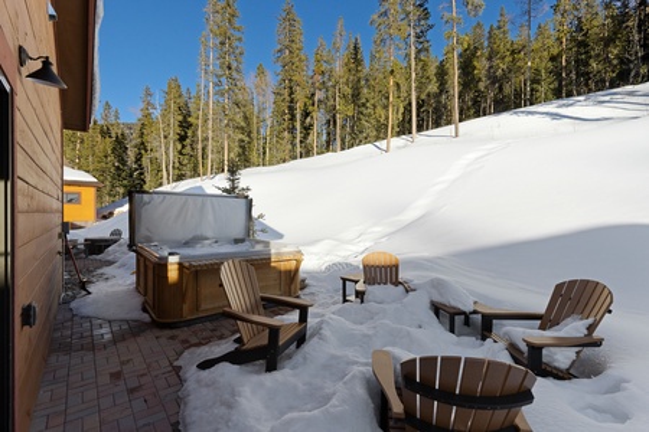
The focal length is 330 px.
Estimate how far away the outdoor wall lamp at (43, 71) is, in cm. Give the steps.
Edge pixels: (19, 45), (66, 88)
Real span ≈ 41.6 cm
Span in pixels = √((66 − 19)² + (88 − 45)²) = 64 px
Distance from the camera = focal length × real span / span in pixels = 330 × 41.6 / 64 = 214.5 cm
